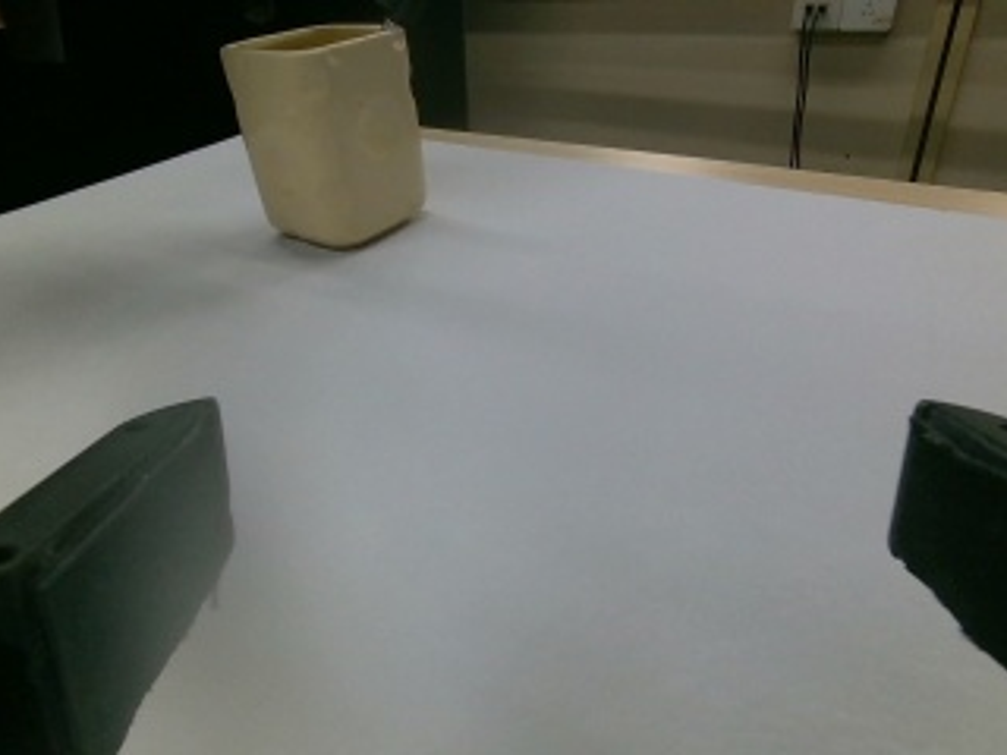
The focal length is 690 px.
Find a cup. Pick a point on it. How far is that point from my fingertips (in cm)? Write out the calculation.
Where the fingertips would meet: pixel (550, 416), depth: about 11.2 cm
Cup: pixel (319, 77), depth: about 34.0 cm
Forward = object depth - fingertip depth = 34.0 - 11.2 = 22.8 cm
Right of the fingertips: about -9.7 cm
Down from the fingertips: about -15.6 cm
Total distance = sqrt(forward^2 + right^2 + down^2) = sqrt(22.8^2 + (-9.7)^2 + (-15.6)^2) = 29.3 cm
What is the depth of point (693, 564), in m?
0.191
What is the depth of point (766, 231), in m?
0.367
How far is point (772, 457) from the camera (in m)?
0.223
